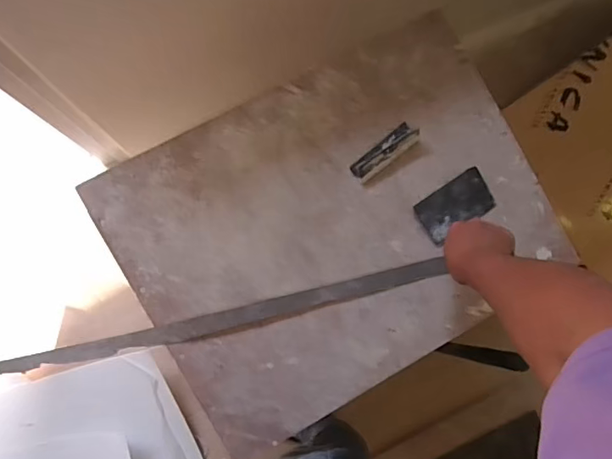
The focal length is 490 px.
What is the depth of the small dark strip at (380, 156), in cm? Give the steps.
Opposite edges: (355, 178), (415, 128)
Physical size: about 11.6 cm
Size in the image = sqrt((415 - 355)^2 + (178 - 128)^2) = 78 px
Distance = focal length * physical size / size in the image = 490 * 11.6 / 78 = 72.9 cm
